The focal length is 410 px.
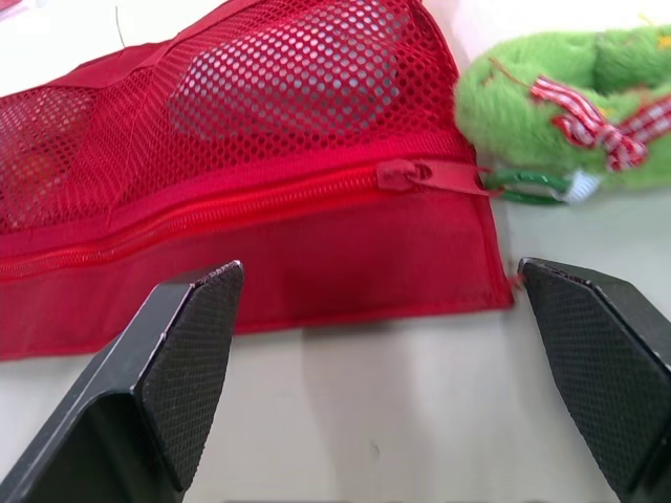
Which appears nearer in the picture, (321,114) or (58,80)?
(321,114)

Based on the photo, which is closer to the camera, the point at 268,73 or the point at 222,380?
the point at 222,380

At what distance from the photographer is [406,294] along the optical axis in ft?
0.36

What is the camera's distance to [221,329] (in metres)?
0.09

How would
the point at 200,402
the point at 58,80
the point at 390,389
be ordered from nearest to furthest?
the point at 200,402, the point at 390,389, the point at 58,80

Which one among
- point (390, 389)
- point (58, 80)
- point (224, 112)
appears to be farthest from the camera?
point (58, 80)

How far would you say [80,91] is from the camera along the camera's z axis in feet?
0.65

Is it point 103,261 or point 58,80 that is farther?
point 58,80

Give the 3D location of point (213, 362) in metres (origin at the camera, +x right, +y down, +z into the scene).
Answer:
(-0.024, 0.021, 0.079)

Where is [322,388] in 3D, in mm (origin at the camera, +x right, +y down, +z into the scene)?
(-4, 35, 106)

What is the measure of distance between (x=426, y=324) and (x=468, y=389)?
1.8 cm

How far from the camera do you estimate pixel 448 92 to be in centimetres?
12.1

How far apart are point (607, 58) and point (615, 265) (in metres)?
0.05

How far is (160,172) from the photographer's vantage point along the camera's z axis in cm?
14.3

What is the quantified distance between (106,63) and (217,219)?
15.3 centimetres

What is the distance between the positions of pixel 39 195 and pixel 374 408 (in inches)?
6.38

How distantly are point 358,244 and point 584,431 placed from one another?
6.6 centimetres

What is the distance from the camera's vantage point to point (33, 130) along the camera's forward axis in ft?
0.62

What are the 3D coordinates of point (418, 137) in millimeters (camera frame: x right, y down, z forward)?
(23, -32, 115)

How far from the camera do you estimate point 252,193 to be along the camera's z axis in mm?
123

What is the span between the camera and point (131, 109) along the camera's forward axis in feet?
0.58

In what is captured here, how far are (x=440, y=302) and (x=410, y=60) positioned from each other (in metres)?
0.07

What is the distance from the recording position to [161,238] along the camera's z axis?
12.6cm
